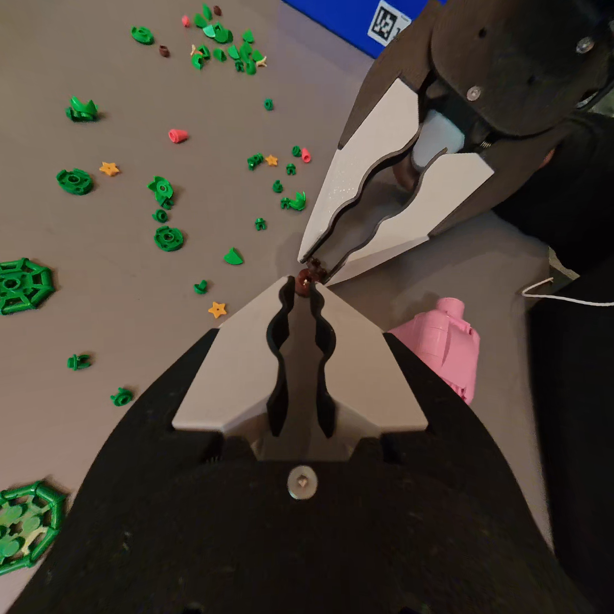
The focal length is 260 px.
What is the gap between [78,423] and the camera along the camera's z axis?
0.386 ft

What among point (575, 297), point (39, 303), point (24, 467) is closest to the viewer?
point (24, 467)

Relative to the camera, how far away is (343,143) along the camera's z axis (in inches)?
5.29

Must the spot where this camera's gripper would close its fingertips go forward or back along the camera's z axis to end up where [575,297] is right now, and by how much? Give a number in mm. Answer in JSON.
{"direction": "forward", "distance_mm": 62}

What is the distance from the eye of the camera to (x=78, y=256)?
14.3 centimetres

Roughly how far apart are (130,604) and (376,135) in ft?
0.562

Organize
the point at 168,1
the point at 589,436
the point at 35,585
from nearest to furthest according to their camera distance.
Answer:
the point at 35,585 → the point at 589,436 → the point at 168,1

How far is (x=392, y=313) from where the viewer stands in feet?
0.637

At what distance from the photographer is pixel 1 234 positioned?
0.444ft

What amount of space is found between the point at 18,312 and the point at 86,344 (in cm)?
3.4

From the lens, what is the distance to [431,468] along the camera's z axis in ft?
0.184

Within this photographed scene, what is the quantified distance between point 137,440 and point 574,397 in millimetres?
263

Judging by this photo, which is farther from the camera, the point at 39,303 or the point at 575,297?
the point at 575,297

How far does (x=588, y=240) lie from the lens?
283 millimetres

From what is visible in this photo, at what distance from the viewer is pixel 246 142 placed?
211mm

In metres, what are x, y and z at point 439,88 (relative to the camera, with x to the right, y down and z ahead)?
(0.063, -0.104, 0.122)

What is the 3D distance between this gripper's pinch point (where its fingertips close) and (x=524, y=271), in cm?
24.8

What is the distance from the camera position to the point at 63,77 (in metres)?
0.180

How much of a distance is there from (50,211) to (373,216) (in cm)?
22.0

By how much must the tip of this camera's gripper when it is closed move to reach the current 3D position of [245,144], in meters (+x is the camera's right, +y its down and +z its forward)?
(-0.050, -0.118, 0.057)

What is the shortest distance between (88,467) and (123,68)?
0.273 m

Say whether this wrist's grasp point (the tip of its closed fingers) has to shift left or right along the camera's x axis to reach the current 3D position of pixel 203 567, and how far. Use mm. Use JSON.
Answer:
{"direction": "left", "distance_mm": 16}

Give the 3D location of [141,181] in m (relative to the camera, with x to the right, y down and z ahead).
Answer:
(-0.109, -0.083, 0.170)

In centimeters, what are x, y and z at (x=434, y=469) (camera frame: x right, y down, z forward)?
(2.8, 3.5, 5.6)

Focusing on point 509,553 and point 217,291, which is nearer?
point 509,553

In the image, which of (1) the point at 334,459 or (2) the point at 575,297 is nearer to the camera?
(1) the point at 334,459

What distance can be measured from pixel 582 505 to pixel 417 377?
195 millimetres
